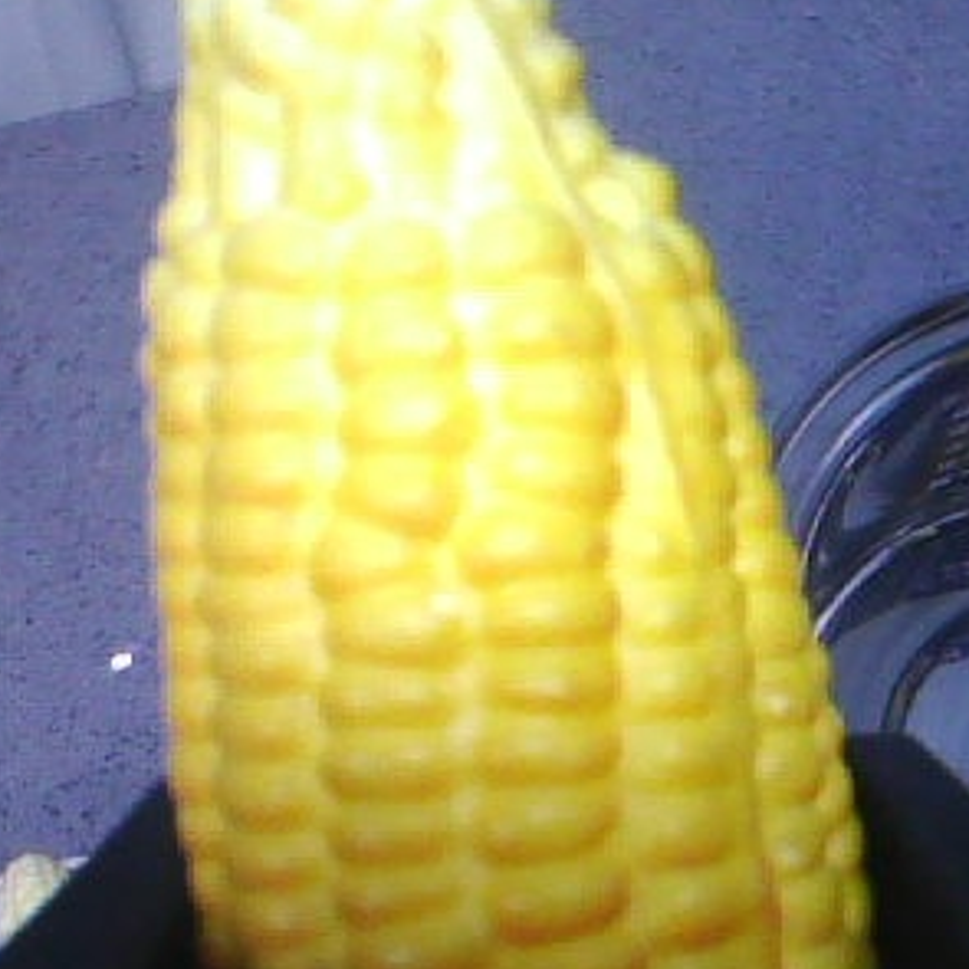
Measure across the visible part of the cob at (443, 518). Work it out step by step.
Physical size ≈ 3.7 cm
Edge pixels: (155, 538), (778, 495)
Size in pixels = √((778 - 155)² + (538 - 495)²) = 624 px
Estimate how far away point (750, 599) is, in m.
0.092
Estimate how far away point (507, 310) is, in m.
0.085
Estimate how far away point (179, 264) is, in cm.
9.2
